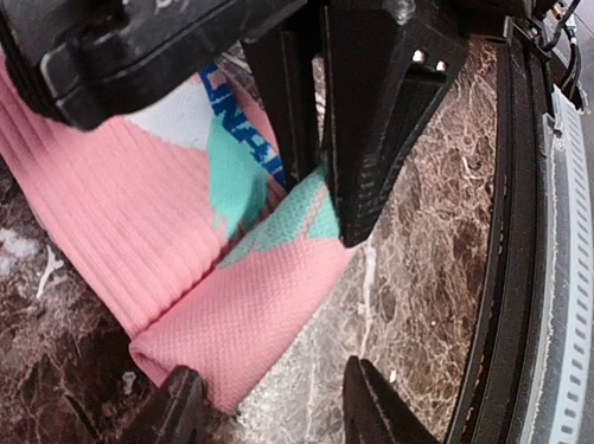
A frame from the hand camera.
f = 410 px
> How far off is the pink ribbed fabric sock from the hand's fingertips (inches)? Leave out the unit.
2.6
